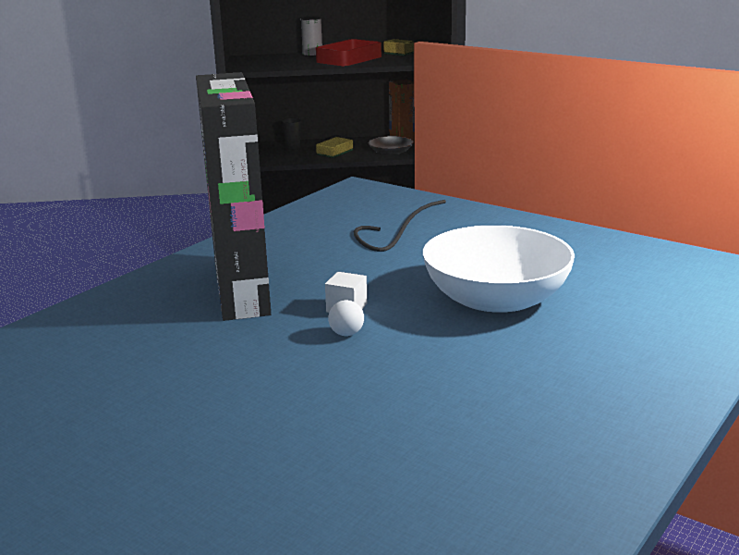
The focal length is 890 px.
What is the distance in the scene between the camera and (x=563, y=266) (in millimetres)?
1148

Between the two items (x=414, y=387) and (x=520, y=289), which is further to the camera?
(x=520, y=289)

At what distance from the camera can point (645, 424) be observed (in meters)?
0.89

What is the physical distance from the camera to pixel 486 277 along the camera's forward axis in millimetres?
1205

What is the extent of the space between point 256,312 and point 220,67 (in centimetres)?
140.0

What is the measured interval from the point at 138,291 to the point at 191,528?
0.51 meters

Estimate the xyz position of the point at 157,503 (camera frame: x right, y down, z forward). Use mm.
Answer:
(-189, 201, 794)

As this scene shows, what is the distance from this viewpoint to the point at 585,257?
1.28 meters

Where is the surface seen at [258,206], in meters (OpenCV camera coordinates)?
(-0.133, -0.085, 1.071)

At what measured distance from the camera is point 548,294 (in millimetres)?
1089

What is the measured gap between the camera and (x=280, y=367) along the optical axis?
1.01 metres

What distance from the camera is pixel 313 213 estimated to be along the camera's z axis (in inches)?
58.08

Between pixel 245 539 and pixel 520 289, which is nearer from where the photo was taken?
pixel 245 539

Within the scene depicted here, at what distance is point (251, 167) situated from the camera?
1.05m

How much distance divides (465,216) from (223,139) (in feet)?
1.73

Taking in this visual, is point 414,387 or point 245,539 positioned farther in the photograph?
point 414,387

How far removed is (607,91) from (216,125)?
0.80 meters
